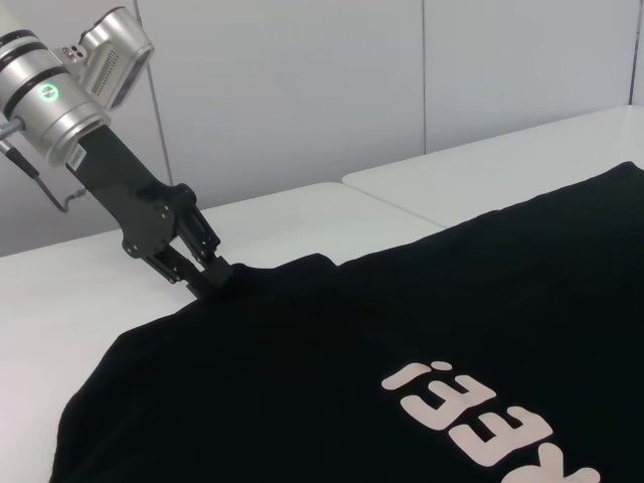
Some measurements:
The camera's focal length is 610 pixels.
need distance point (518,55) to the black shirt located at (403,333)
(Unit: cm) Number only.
68.3
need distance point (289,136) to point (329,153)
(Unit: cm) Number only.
6.9
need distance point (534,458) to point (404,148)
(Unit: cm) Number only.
68.0
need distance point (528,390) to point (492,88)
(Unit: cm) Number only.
70.0
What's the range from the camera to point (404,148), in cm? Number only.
95.1
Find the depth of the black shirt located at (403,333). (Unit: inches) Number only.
17.6
